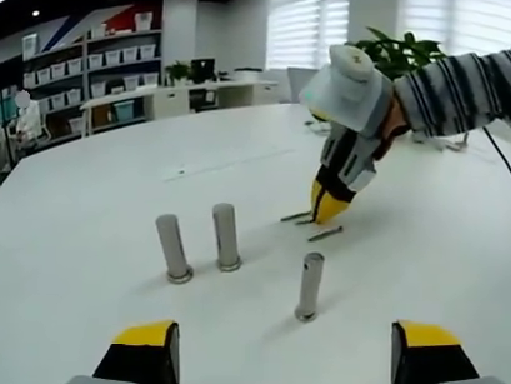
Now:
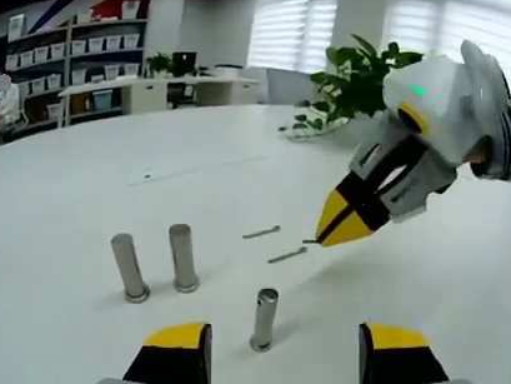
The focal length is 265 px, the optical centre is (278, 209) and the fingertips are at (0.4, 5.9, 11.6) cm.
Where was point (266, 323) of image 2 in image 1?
[311, 291]
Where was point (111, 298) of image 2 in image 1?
[152, 282]
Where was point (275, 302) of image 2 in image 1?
[320, 267]
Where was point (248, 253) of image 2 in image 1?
[287, 234]
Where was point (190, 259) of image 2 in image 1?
[233, 238]
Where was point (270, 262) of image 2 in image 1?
[310, 240]
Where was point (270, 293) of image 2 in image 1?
[316, 257]
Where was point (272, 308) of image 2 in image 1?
[318, 274]
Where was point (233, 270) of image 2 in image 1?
[273, 249]
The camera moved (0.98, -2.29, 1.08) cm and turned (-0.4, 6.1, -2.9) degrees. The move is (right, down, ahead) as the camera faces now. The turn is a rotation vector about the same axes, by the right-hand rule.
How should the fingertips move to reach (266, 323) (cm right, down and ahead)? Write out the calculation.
In image 1: (311, 291)
Lens distortion: too large to triangulate
Depth: about 17.7 cm
Right of the camera: about -0.9 cm
Down from the camera: about 8.1 cm
Offset = (right, down, depth) - fingertips = (-0.9, 8.1, 17.7) - (0.4, 5.9, 11.6) = (-1.3, 2.2, 6.1) cm
Would closing now pinch that exact spot? no
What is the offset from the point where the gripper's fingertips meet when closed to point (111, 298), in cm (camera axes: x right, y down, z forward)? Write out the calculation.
In image 1: (152, 282)
Lens distortion: too large to triangulate
Depth: about 20.4 cm
Right of the camera: about -15.8 cm
Down from the camera: about 8.4 cm
Offset = (right, down, depth) - fingertips = (-15.8, 8.4, 20.4) - (0.4, 5.9, 11.6) = (-16.2, 2.5, 8.8) cm
Would closing now pinch that exact spot? no
